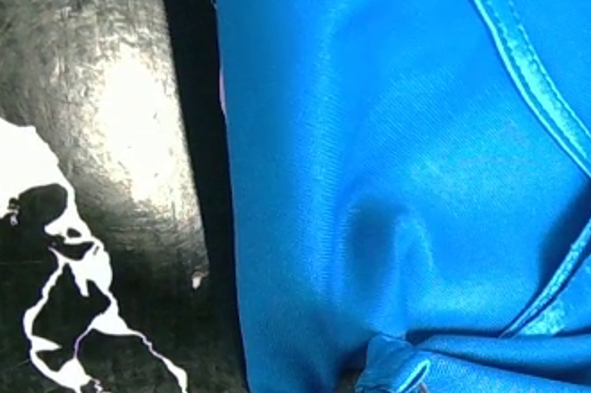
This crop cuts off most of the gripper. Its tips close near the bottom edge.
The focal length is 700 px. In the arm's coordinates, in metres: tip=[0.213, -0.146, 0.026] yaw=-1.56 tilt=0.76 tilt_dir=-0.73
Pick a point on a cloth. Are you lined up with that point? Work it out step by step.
Cloth: at (400, 370)
Going straight down, the gripper lands at: (354, 365)
Error right in the image ≈ -0.003 m
Error up in the image ≈ 0.009 m
Image right, in the arm's axes = (cos(yaw), sin(yaw)) = (cos(-1.56), sin(-1.56)) = (0.011, -1.000)
Image up, in the arm's axes = (-sin(yaw), cos(yaw)) = (1.000, 0.011)
Move = error right × image right + error up × image up = -0.003 × (0.011, -1.000) + 0.009 × (1.000, 0.011) = (0.009, 0.003) m
Goal = tip + move = (0.213, -0.146) + (0.009, 0.003) = (0.222, -0.143) m
Distance to move = √(0.009² + 0.003²) = 0.009 m
Lined up (within 0.02 m)? 0.009 < 0.02, so yes
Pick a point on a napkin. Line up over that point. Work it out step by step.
Napkin: at (540, 99)
Going straight down, the gripper lands at: (354, 365)
Error right in the image ≈ 0.048 m
Error up in the image ≈ 0.059 m
Image right, in the arm's axes = (cos(yaw), sin(yaw)) = (cos(-1.56), sin(-1.56)) = (0.011, -1.000)
Image up, in the arm's axes = (-sin(yaw), cos(yaw)) = (1.000, 0.011)
Move = error right × image right + error up × image up = 0.048 × (0.011, -1.000) + 0.059 × (1.000, 0.011) = (0.060, -0.047) m
Goal = tip + move = (0.213, -0.146) + (0.060, -0.047) = (0.273, -0.193) m
Distance to move = √(0.060² + (-0.047)²) = 0.076 m
Lined up to begin with (within 0.02 m)? 0.076 ≥ 0.02, so no
